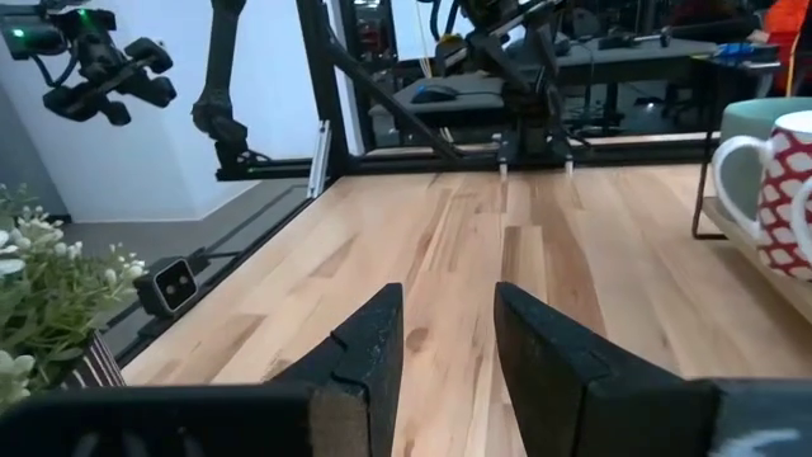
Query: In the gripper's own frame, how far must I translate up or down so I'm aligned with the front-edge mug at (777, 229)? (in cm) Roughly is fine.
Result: down 4 centimeters
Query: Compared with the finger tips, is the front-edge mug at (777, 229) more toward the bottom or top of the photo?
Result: top
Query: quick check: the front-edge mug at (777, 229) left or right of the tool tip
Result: right
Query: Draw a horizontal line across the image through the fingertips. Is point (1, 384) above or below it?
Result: below
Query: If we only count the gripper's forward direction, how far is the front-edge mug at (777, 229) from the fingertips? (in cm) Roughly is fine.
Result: 17 centimeters
